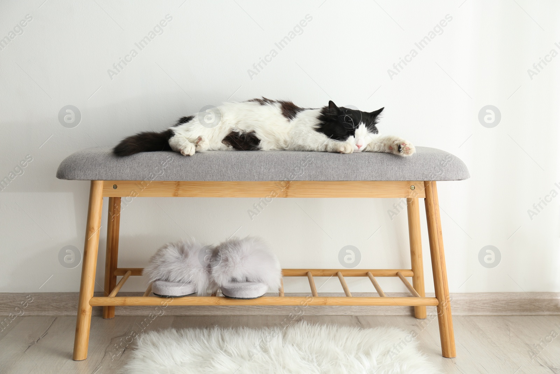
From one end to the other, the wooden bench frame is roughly 0.85 meters.
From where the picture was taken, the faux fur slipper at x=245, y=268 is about 1.06 meters away.
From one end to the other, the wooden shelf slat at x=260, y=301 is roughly 0.81 meters.
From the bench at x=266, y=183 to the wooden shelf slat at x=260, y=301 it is 0.28 meters.
